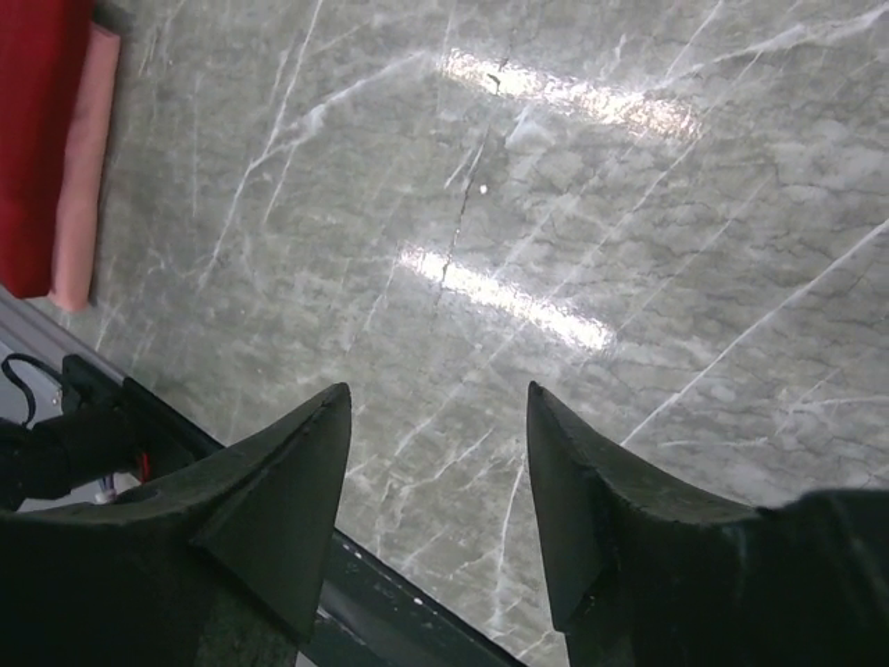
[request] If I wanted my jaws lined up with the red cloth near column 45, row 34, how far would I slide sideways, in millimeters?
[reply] 276 left
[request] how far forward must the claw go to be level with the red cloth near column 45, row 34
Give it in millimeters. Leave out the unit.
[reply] 306
